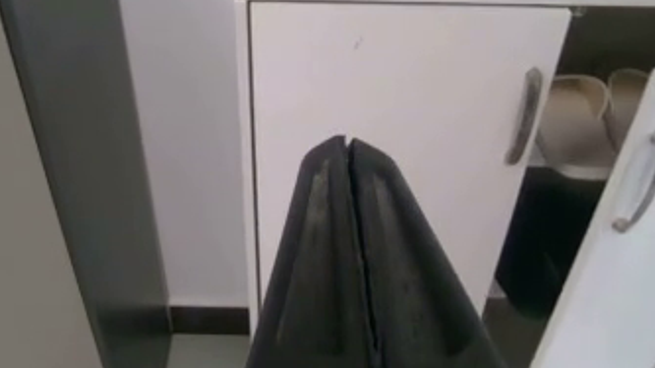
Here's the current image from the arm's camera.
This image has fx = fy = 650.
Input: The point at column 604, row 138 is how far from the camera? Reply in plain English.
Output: The estimated depth of the point at column 604, row 138 from the camera is 68.0 centimeters.
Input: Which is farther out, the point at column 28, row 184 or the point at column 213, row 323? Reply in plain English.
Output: In this photo, of the point at column 28, row 184 and the point at column 213, row 323, the more distant one is the point at column 213, row 323.
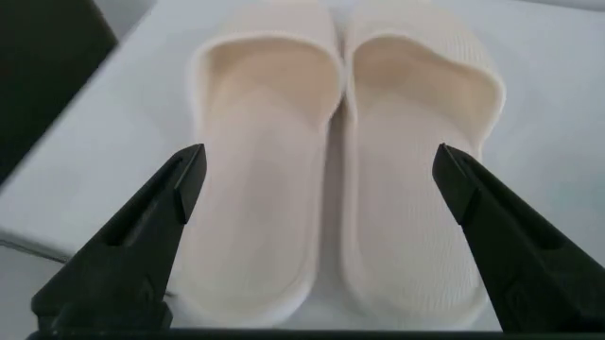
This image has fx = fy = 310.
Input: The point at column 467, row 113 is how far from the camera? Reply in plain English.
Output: The estimated depth of the point at column 467, row 113 from the camera is 22.7 centimeters.
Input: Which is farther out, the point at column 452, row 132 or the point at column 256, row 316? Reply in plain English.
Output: In this photo, of the point at column 452, row 132 and the point at column 256, row 316, the more distant one is the point at column 452, row 132.
